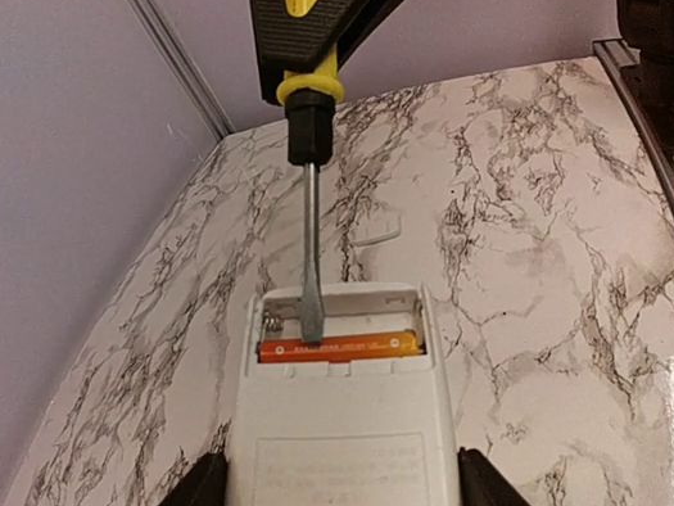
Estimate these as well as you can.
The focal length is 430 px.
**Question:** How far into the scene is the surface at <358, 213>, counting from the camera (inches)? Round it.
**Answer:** 19 inches.

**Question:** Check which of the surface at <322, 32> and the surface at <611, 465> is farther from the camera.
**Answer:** The surface at <611, 465>.

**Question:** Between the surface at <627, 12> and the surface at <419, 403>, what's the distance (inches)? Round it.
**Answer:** 18 inches.

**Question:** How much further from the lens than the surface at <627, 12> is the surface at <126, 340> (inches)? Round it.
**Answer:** 7 inches.

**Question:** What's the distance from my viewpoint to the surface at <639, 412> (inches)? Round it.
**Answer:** 9 inches.

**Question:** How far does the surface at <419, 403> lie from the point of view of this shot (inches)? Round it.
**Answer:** 4 inches.

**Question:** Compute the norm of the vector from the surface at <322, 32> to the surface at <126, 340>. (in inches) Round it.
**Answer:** 20 inches.

